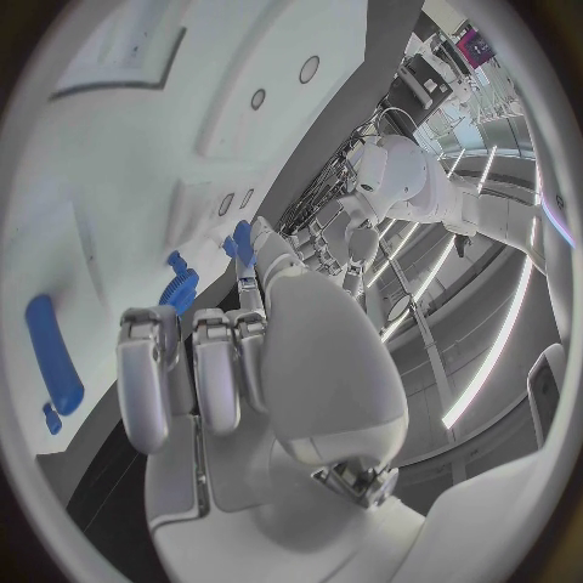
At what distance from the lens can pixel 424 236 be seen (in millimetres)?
3473

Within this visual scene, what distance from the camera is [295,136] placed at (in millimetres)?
160

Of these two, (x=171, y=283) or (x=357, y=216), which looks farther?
(x=357, y=216)

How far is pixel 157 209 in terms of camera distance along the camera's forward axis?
82 mm

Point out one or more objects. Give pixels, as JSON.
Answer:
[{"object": "long blue cylinder", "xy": [54, 352]}, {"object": "block", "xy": [242, 241]}]

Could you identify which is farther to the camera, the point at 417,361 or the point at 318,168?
the point at 417,361

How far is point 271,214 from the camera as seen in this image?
0.380m

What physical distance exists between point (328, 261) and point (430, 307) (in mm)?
3677

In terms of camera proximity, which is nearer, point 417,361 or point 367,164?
point 367,164

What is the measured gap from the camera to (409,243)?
3762 millimetres

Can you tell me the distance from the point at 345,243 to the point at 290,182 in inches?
6.55

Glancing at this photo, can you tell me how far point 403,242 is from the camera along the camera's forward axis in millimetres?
3785

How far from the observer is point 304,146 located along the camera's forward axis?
0.738 feet

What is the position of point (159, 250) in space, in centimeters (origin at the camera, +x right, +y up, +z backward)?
(-10.4, 2.7, -11.0)

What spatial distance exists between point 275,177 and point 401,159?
7.28 inches

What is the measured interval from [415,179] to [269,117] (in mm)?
215

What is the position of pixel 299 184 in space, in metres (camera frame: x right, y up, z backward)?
(0.036, 0.224, -0.387)

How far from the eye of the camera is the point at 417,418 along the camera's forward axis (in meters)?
1.775
